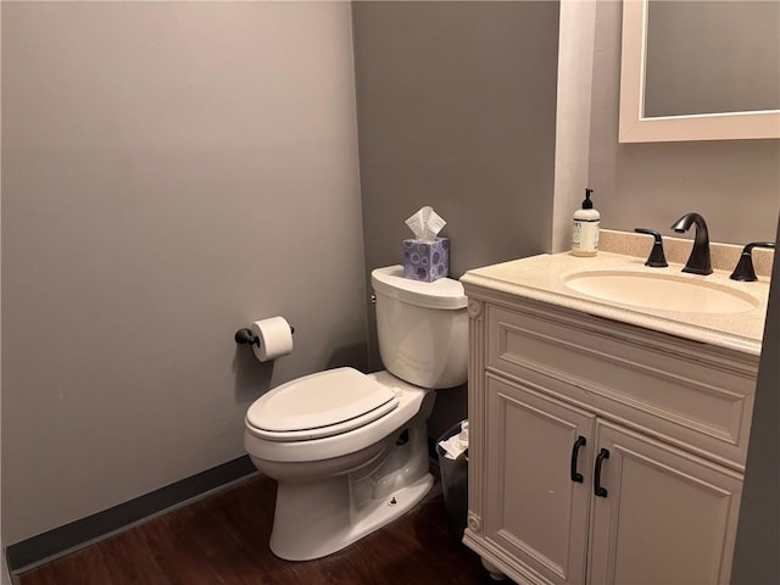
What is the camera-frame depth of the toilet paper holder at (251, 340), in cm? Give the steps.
Edge pixels: (234, 337), (294, 334)
Real size across the view ≈ 20.8 cm
Apparent size = √((294 - 234)² + (337 - 334)²) = 60 px
Focal length ≈ 580 px
Distance from the camera = focal length × real size / apparent size = 580 × 20.8 / 60 = 201.1 cm
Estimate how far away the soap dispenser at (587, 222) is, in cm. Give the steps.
Edge pixels: (587, 187), (583, 256)
Real size across the view ≈ 18.7 cm
Apparent size = √((587 - 583)² + (256 - 187)²) = 69 px
Distance from the camera = focal length × real size / apparent size = 580 × 18.7 / 69 = 157.2 cm
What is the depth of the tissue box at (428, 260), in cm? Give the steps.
Edge pixels: (403, 259), (449, 259)
Real size across the view ≈ 15.0 cm
Apparent size = 449 - 403 = 46 px
Distance from the camera = focal length × real size / apparent size = 580 × 15.0 / 46 = 189.1 cm
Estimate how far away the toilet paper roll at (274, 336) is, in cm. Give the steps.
Edge pixels: (272, 317), (271, 360)
Real size across the view ≈ 14.7 cm
Apparent size = √((272 - 271)² + (360 - 317)²) = 43 px
Distance from the camera = focal length × real size / apparent size = 580 × 14.7 / 43 = 198.3 cm
